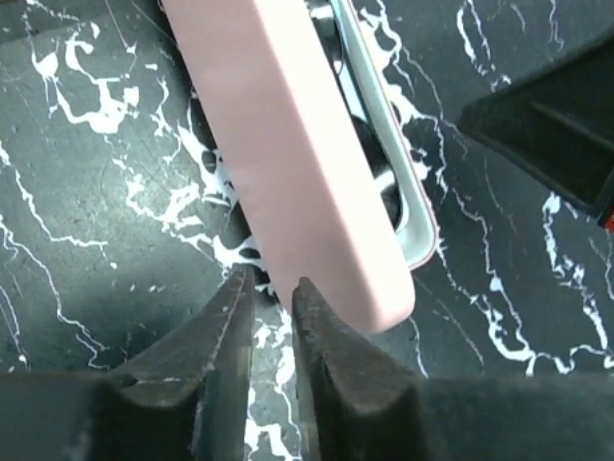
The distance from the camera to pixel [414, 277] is 25.0 cm.
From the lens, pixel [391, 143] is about 24.6 cm away.
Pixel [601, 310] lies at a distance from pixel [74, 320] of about 26.3 cm.
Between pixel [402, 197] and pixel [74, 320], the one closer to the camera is pixel [74, 320].
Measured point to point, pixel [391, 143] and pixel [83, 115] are 13.6 cm apart.
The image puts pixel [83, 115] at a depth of 20.4 cm.
